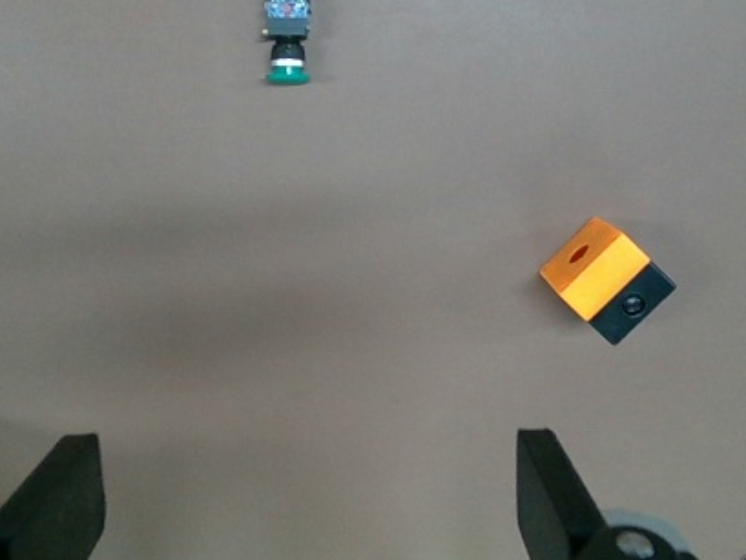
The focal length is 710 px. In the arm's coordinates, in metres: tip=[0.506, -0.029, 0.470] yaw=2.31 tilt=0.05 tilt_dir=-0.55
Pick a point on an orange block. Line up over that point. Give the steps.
Orange block: pixel (597, 265)
Where the gripper would land: (365, 184)
Error right in the picture: about 0.187 m
Error up in the picture: about -0.058 m
Picture right, in the arm's axes = (cos(yaw), sin(yaw)) = (cos(2.31), sin(2.31)) = (-0.674, 0.739)
Picture up, in the arm's axes = (-sin(yaw), cos(yaw)) = (-0.739, -0.674)
Move = error right * picture right + error up * picture up = 0.187 * (-0.674, 0.739) + (-0.058) * (-0.739, -0.674) = (-0.083, 0.177) m
New position = tip + move = (0.506, -0.029) + (-0.083, 0.177) = (0.423, 0.148) m
Distance to move = sqrt((-0.083)^2 + 0.177^2) = 0.195 m
Already lined up (within 0.02 m)? 0.195 >= 0.02, so no
